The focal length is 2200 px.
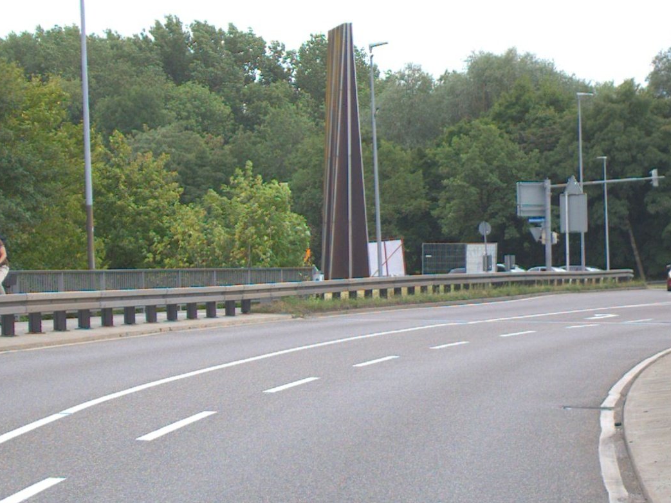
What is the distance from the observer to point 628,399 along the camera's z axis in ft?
74.1

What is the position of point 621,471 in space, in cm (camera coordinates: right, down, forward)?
(197, 151, 1517)

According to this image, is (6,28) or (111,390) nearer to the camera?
(111,390)

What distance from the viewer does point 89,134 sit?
50.3 m

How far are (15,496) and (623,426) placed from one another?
7082 millimetres

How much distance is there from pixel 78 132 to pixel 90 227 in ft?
8.44

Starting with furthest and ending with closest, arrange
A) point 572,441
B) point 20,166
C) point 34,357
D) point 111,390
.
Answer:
point 20,166 → point 34,357 → point 111,390 → point 572,441

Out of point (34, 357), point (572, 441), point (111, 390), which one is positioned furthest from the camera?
point (34, 357)

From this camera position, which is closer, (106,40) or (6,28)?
(106,40)

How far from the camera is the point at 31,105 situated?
4870cm

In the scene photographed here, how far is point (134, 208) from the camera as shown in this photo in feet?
204

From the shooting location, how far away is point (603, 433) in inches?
720

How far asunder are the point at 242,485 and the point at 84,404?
245 inches

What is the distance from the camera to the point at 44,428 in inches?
695

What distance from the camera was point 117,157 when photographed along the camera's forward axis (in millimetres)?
51611

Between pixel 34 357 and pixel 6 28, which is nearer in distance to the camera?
pixel 34 357

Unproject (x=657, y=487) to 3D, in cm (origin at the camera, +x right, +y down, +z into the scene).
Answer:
(206, 150, 1415)

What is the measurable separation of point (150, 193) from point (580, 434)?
43649 mm

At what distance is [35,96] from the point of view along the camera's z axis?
158 feet

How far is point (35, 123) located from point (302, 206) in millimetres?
15156

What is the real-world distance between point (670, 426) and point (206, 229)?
133ft

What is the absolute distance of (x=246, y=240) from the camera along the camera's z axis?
201ft

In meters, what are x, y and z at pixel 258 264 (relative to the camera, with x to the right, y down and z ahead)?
(-1.98, 0.33, 56.41)
